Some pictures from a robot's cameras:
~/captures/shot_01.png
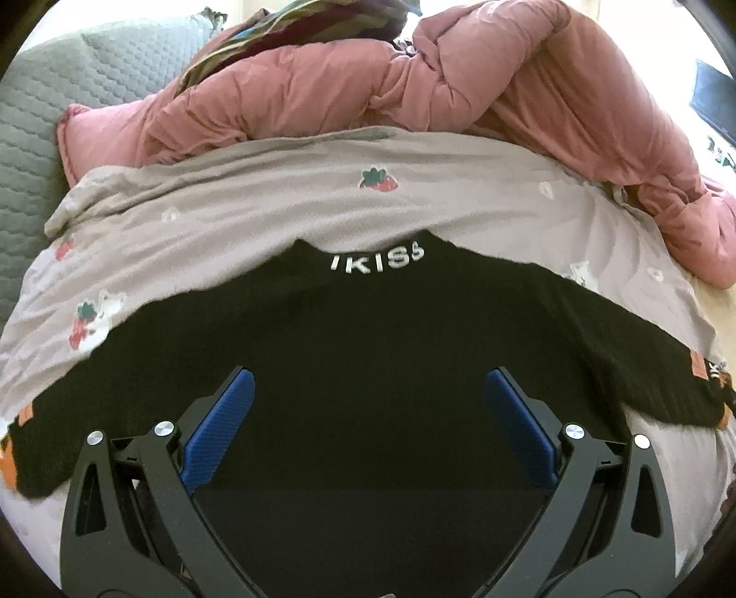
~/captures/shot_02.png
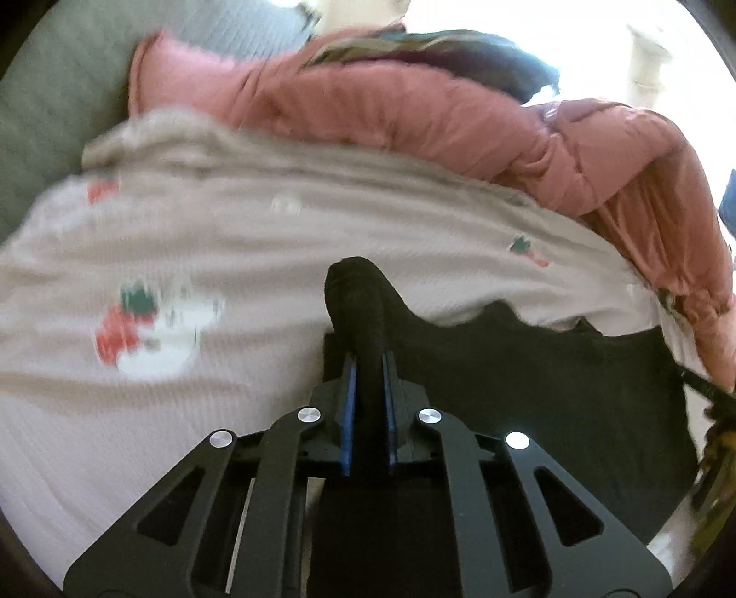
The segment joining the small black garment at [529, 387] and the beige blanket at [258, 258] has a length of 22 cm.
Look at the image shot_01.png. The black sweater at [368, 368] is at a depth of 19 cm.
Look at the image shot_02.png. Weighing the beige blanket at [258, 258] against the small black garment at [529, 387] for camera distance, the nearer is the small black garment.
